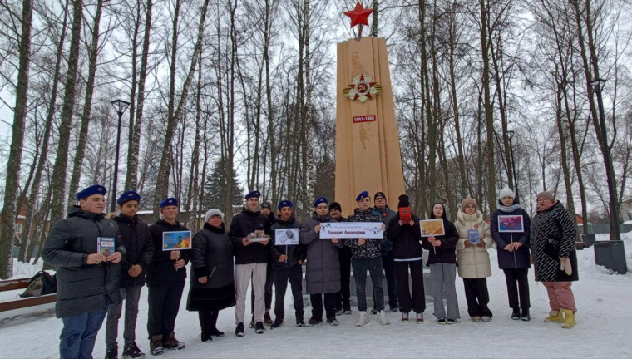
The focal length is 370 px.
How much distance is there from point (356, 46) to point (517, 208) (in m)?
5.32

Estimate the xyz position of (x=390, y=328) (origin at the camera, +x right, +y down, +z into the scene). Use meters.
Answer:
(0.94, 1.88, 4.62)

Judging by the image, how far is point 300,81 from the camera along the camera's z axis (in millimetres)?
16406

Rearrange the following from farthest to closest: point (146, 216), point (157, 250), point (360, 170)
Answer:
point (146, 216)
point (360, 170)
point (157, 250)

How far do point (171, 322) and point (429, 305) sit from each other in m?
3.93

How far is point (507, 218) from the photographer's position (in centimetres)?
495

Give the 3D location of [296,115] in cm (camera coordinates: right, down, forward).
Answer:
(-94, -310, 1764)

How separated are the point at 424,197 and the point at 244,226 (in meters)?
13.3

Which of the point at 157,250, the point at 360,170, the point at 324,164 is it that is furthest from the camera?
the point at 324,164

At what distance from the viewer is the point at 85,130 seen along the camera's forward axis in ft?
32.4

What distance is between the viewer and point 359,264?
4.96 metres

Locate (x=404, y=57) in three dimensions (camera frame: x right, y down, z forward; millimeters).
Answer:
(3681, -5064, 15234)

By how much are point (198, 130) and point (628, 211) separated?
59.8m

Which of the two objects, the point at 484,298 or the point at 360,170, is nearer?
the point at 484,298

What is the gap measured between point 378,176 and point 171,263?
16.0 ft

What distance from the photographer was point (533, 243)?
15.8ft

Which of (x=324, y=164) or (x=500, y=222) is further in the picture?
(x=324, y=164)

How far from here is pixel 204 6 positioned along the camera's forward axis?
12.9 m

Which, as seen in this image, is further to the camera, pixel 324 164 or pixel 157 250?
pixel 324 164

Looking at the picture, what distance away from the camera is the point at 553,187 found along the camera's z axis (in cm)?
3734

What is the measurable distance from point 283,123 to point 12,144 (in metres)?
14.9

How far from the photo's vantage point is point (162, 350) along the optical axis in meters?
4.10

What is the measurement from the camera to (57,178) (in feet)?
29.6
